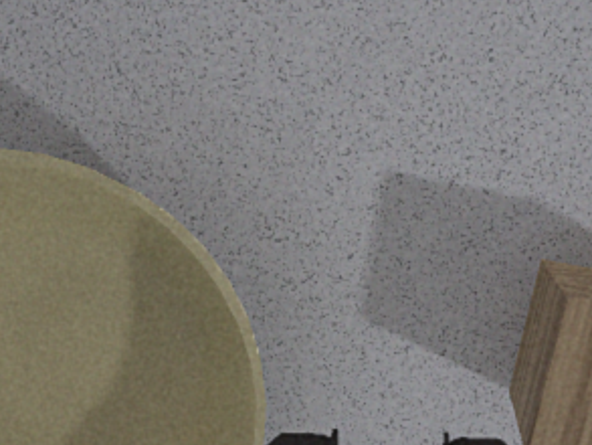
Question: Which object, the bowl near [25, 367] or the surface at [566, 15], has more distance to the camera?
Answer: the bowl near [25, 367]

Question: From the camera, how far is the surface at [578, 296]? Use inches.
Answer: approximately 8 inches

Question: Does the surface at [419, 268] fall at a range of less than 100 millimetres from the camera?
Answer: no

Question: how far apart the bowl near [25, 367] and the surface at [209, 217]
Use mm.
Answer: approximately 92 millimetres

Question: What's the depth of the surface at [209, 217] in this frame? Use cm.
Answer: approximately 27 centimetres

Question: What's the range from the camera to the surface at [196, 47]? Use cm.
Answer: approximately 26 centimetres

